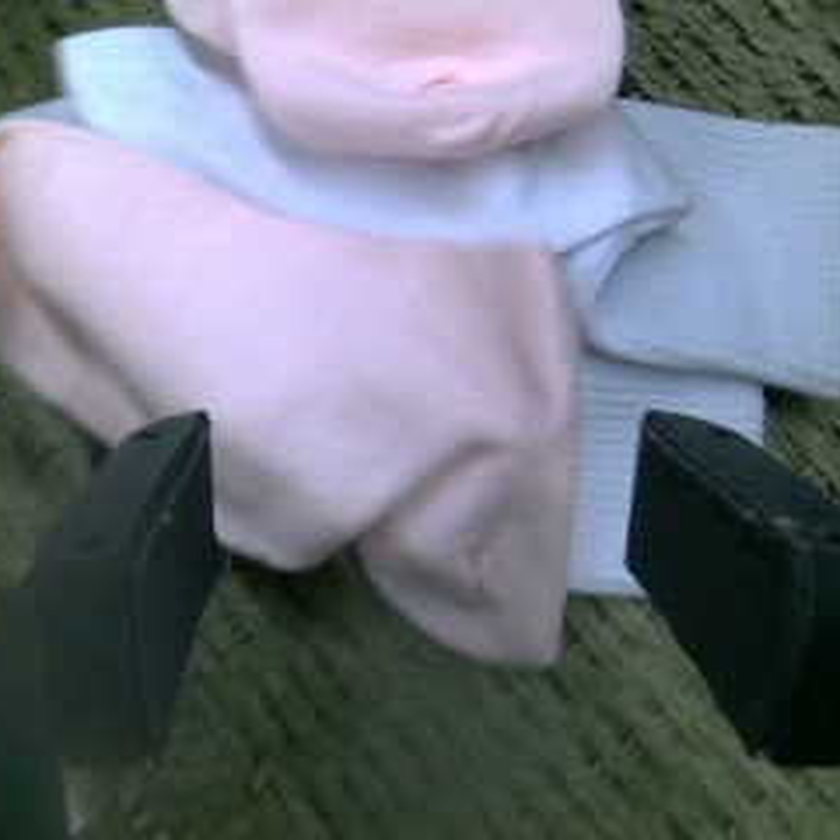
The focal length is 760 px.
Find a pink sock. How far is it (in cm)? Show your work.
Position in the image: (386, 78)
Endpoints: (246, 78), (617, 78)
Apparent size = 617 - 246 = 371 px
Physical size: about 7.7 cm
Distance from the camera = focal length * physical size / apparent size = 760 * 7.7 / 371 = 15.8 cm
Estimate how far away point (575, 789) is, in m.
0.18
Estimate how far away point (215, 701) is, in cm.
18.9
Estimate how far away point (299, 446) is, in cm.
15.7
